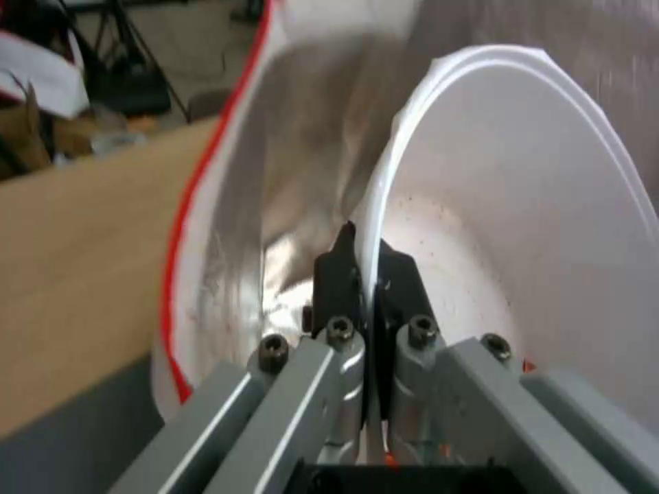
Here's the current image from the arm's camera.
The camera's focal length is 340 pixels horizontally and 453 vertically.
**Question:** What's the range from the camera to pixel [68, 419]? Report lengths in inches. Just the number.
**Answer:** 12.2

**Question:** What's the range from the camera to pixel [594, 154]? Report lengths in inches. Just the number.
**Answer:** 7.5

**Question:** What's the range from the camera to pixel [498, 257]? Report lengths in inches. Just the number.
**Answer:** 9.2

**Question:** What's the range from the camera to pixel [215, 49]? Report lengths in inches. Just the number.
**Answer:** 85.8

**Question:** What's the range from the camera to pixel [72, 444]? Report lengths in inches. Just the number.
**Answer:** 11.8

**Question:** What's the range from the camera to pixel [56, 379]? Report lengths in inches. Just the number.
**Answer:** 12.8

